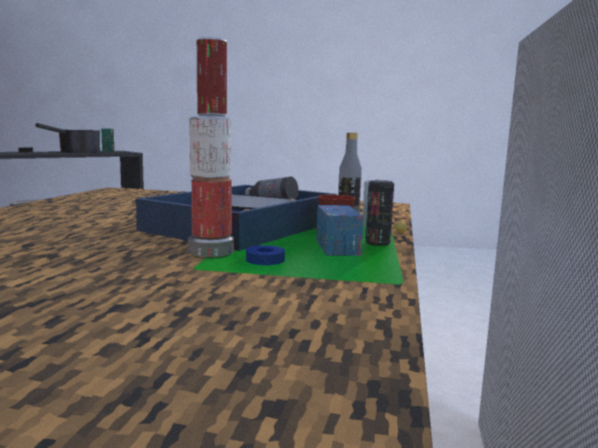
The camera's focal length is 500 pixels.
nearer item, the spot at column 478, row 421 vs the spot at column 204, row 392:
the spot at column 204, row 392
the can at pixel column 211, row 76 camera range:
84.9 centimetres
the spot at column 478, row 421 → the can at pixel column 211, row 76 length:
153.3 centimetres
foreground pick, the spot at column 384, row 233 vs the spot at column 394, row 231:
the spot at column 384, row 233
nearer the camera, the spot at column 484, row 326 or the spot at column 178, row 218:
the spot at column 178, row 218
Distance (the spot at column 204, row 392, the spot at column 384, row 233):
65.7 centimetres
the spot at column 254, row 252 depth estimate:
87.8 centimetres
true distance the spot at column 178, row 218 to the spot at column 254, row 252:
24.5 centimetres
